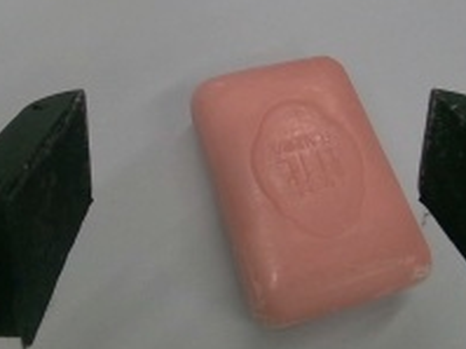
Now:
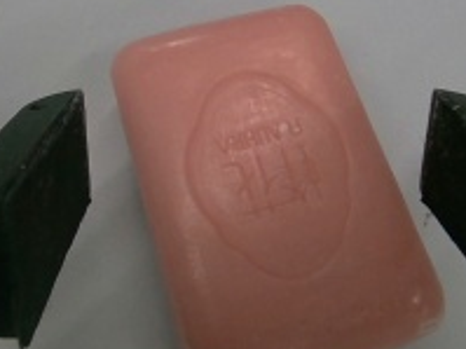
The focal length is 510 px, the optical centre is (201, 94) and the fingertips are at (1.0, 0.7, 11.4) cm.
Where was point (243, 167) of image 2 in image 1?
[291, 164]
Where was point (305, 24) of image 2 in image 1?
[330, 69]
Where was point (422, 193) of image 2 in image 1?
[420, 192]
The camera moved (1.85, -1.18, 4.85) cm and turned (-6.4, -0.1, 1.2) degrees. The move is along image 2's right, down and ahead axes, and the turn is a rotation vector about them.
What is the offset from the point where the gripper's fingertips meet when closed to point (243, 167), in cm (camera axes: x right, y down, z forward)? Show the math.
Match in image 1: (291, 164)
Lens distortion: small
Corrected for the turn = (291, 164) rotated by (6.4, 0.1, -1.2) degrees = (292, 105)
Parallax in y = 105 - 167 = -62 px
Pixels from centre = 105 - 94 = 11 px
Depth = (focal length * move down - pixels from centre * move ahead) / parallax = (510 * (-1.18) - 11 * 4.85) / (-62) = (-601.8 - 53.35) / (-62) = -655.15 / (-62) = 10.6 cm
Right of the camera = (x - centre x) * depth / focal length = (243 - 201) * 10.6 / 510 = 0.9 cm
Down from the camera = (y - centre y) * depth / focal length = (167 - 94) * 10.6 / 510 = 1.5 cm
From the fingertips = (right, down, depth) - fingertips = (0.9, 1.5, 10.6) - (1.0, 0.7, 11.4) = (-0.1, 0.8, -0.8) cm
Between the fingers? yes
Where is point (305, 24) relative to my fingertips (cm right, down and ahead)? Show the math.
Match in image 1: (330, 69)
Lens distortion: small
Corrected for the turn = (330, 69) rotated by (6.4, 0.1, -1.2) degrees = (331, 9)
Parallax in x = 331 - 305 = 26 px
Pixels from centre = 331 - 201 = 130 px
Depth = (focal length * move right - pixels from centre * move ahead) / parallax = (510 * 1.85 - 130 * 4.85) / 26 = (943.5 - 630.5) / 26 = 313 / 26 = 12.0 cm
Right of the camera = (x - centre x) * depth / focal length = (305 - 201) * 12.0 / 510 = 2.4 cm
Down from the camera = (y - centre y) * depth / focal length = (24 - 94) * 12.0 / 510 = -1.6 cm
From the fingertips = (right, down, depth) - fingertips = (2.4, -1.6, 12.0) - (1.0, 0.7, 11.4) = (1.4, -2.3, 0.6) cm
Between the fingers? no
